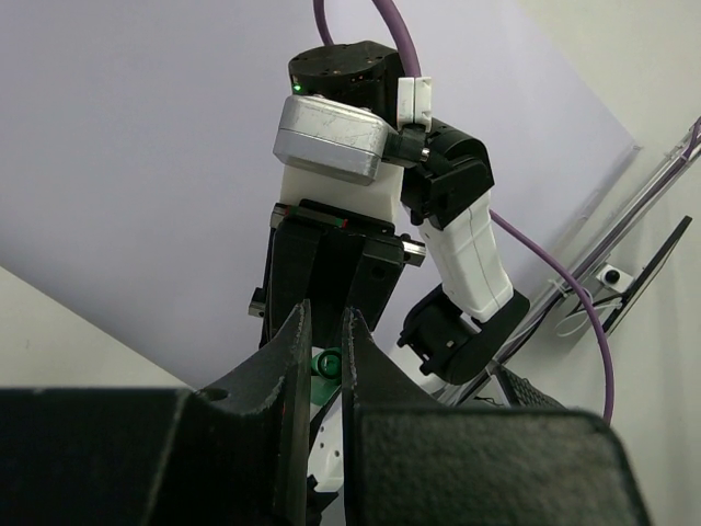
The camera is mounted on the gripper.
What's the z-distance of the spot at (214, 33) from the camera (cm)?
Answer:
approx. 66.2 centimetres
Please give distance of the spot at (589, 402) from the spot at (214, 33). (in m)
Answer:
approx. 1.075 metres
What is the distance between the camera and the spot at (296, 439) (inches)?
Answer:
approx. 2.2 inches
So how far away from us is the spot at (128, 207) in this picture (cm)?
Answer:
approx. 71.0 centimetres
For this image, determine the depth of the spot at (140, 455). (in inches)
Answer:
approx. 1.2 inches
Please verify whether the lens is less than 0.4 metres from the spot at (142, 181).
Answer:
no
